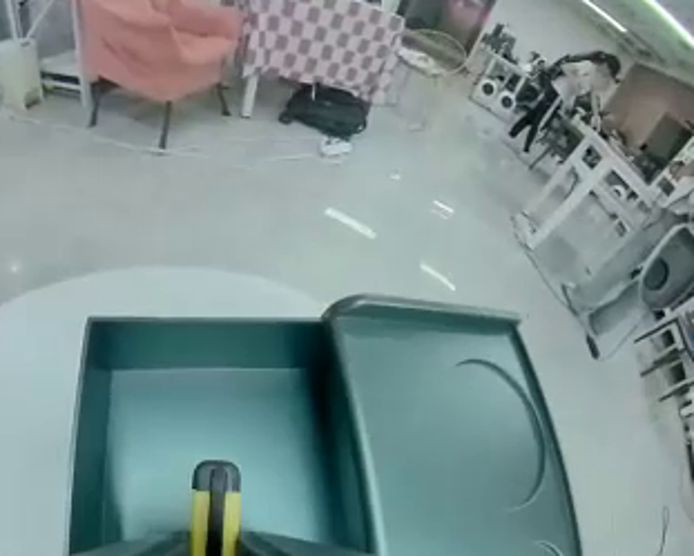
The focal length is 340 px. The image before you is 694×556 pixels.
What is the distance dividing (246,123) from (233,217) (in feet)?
3.458

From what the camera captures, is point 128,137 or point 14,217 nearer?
point 14,217

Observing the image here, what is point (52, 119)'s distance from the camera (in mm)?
1669

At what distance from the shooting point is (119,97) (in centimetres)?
207.1

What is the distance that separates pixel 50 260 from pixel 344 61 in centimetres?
228.4

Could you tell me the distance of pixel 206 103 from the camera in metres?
2.361

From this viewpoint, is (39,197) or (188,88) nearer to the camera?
(39,197)

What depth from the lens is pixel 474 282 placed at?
7.042 ft

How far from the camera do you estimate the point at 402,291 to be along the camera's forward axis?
5.898 ft

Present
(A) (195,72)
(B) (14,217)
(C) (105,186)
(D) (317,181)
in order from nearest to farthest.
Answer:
(B) (14,217)
(C) (105,186)
(A) (195,72)
(D) (317,181)

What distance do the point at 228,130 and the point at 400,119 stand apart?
1985 millimetres

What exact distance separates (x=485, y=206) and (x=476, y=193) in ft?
0.561

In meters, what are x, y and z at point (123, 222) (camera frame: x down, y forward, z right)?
(-0.308, 1.351, -0.983)

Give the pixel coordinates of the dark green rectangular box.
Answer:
[164,441]

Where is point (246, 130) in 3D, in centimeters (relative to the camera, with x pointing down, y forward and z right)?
(-103.0, 226.7, -61.6)

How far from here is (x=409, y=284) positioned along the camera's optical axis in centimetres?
185.2

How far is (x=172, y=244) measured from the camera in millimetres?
1379

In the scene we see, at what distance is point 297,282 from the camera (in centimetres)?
153.5
